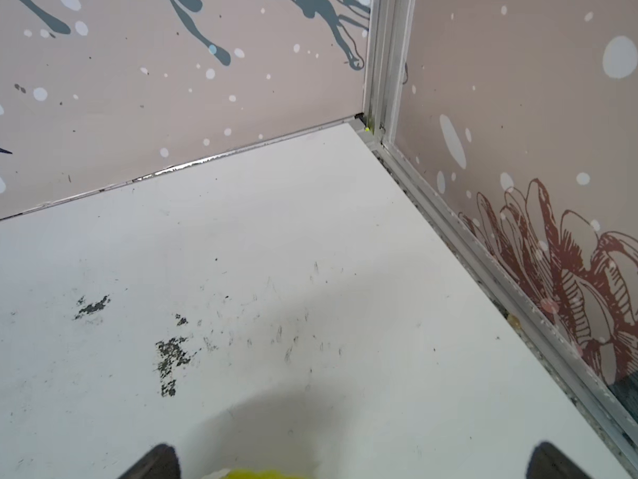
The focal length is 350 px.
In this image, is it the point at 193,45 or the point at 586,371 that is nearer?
the point at 586,371

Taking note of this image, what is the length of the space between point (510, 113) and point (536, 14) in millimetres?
75

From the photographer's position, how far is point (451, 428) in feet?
0.864

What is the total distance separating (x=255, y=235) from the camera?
0.383 metres

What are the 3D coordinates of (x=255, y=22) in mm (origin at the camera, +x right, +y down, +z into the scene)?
(-66, -219, 407)

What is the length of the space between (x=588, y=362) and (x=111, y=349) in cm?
44.8

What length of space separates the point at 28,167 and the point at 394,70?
17.13 inches

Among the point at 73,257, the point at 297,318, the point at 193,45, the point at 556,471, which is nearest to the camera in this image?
the point at 556,471

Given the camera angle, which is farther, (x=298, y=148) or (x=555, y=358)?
(x=298, y=148)

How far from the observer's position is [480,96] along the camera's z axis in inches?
13.78

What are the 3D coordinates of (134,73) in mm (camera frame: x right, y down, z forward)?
(-187, -158, 396)

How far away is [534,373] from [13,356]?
43.5 cm

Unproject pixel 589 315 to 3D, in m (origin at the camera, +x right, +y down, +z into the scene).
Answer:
(0.258, 0.067, 0.309)

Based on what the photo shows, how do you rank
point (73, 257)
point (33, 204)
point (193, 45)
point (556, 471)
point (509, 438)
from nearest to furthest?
1. point (556, 471)
2. point (509, 438)
3. point (73, 257)
4. point (193, 45)
5. point (33, 204)

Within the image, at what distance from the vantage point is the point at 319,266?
0.358 m

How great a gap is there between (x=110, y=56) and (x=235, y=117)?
0.444ft

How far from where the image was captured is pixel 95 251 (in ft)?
1.225

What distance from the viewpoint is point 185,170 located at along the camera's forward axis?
1.456ft

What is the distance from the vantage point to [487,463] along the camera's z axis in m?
0.248

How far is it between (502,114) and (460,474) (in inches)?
11.58

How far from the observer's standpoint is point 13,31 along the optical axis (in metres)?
0.341

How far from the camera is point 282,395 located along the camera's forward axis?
0.283 m

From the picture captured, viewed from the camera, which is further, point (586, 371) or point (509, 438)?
point (586, 371)
